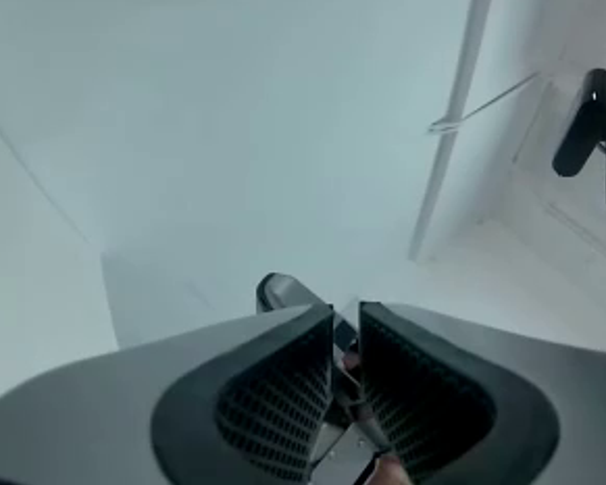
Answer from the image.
which of the surface at column 234, row 173 and the surface at column 573, row 223 does the camera see from farther away
Answer in a sentence.
The surface at column 573, row 223 lies farther out.
distance from camera to the surface at column 61, row 71? Tell me briefly.
About 47.2 centimeters from the camera.
Hey, which is nearer the camera, the surface at column 390, row 211 or the surface at column 511, row 300? Answer in a sentence.
It's the surface at column 390, row 211.
What depth does the camera see the surface at column 315, row 32 at? Answer in a sentence.
I'd estimate 66.1 centimeters.
